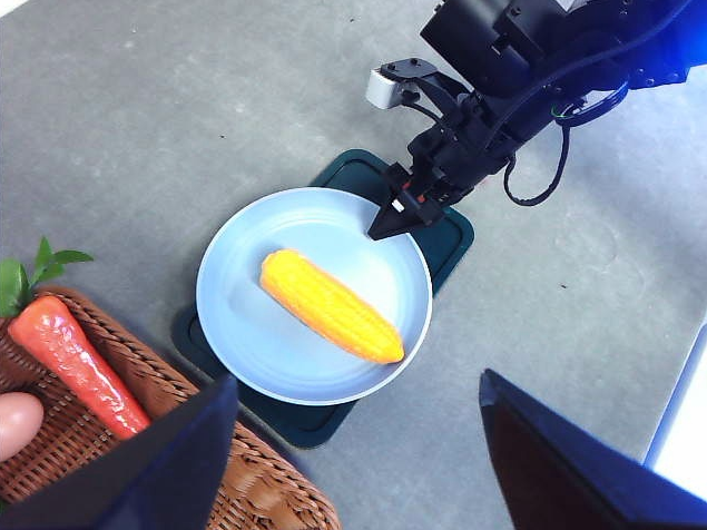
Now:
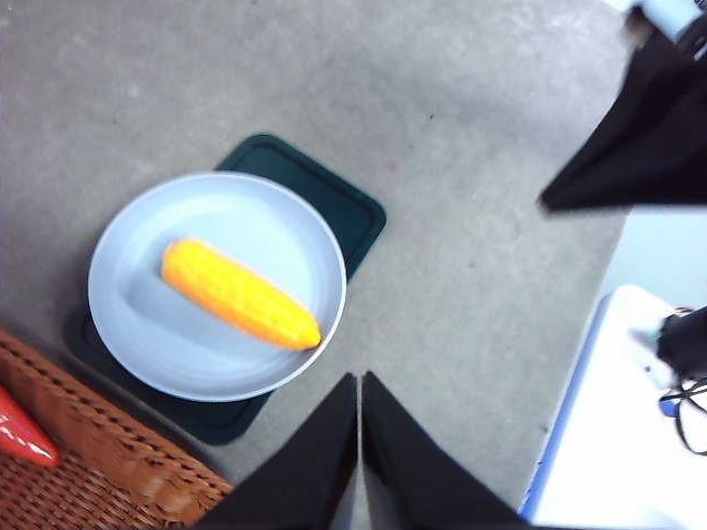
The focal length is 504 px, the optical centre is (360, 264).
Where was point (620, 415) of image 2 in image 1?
out of view
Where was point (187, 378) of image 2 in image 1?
[279, 381]
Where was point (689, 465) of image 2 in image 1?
out of view
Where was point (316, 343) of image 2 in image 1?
[399, 359]
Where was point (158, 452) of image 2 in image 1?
[253, 451]
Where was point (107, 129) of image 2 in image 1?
[215, 144]
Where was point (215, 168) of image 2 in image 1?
[310, 182]
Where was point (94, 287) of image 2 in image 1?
[201, 291]
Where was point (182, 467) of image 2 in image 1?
[273, 466]
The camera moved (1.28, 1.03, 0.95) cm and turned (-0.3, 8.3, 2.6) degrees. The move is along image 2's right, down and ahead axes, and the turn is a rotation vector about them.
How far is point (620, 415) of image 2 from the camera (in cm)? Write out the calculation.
Same point in image 1: out of view, so can't triangulate
Depth by eye: about 47.3 cm
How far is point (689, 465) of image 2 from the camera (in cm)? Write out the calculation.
Same point in image 1: out of view, so can't triangulate
Depth by eye: about 46.6 cm
